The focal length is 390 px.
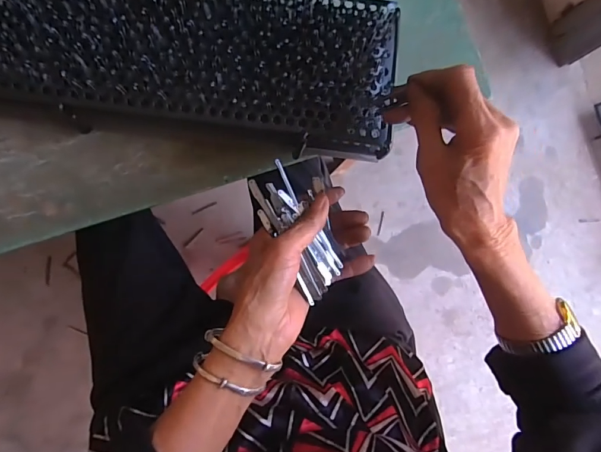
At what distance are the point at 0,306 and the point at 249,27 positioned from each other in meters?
0.972

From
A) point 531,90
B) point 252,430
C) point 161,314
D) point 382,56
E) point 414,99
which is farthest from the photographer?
point 531,90

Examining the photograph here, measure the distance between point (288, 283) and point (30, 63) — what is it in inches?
11.30

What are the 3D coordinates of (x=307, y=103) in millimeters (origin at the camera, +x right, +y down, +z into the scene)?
(6, -112, 358)

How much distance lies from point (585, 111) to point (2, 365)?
1753 mm

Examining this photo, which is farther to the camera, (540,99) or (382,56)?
(540,99)

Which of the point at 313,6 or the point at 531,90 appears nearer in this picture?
the point at 313,6

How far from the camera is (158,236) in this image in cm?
54.3

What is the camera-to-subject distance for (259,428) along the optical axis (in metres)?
0.336

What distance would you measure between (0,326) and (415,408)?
1004 mm

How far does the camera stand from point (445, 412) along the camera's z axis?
43.08 inches

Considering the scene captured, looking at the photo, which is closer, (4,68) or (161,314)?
(4,68)

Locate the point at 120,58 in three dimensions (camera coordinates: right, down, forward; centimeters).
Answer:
(-15.6, -14.4, 33.8)

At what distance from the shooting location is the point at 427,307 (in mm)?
1063

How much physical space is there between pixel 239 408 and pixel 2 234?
308 mm

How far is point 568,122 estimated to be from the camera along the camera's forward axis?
3.939 feet

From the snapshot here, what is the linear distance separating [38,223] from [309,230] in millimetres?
291

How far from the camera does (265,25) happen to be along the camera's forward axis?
0.354 metres

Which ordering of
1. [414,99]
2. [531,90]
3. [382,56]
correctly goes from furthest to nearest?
[531,90] → [382,56] → [414,99]

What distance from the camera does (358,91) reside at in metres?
0.363

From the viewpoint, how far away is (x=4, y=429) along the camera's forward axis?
0.926 metres

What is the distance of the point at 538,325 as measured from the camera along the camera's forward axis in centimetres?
31.5

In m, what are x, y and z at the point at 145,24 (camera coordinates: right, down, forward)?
(-0.135, -0.176, 0.341)
